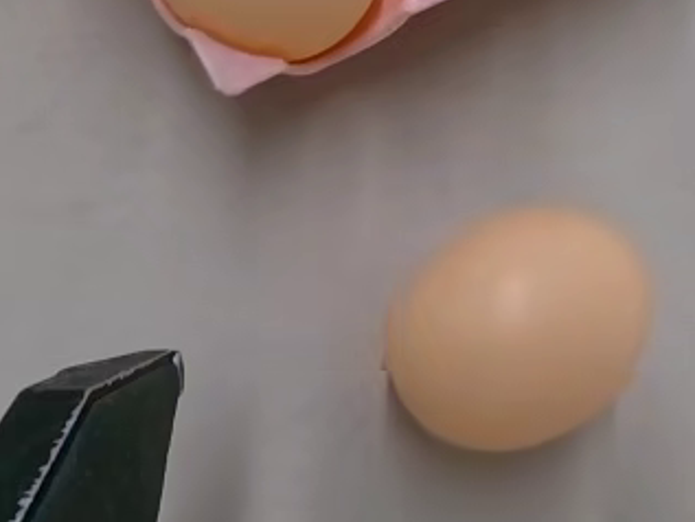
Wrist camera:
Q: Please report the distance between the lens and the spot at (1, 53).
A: 15.7 cm
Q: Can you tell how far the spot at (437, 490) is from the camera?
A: 15.1 cm
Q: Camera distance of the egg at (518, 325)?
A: 13.3 cm
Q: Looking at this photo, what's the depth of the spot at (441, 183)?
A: 16.6 cm
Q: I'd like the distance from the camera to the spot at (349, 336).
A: 15.5 cm
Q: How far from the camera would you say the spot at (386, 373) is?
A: 15.5 cm
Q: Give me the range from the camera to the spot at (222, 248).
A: 15.5 cm
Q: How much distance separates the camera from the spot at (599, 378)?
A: 13.6 cm
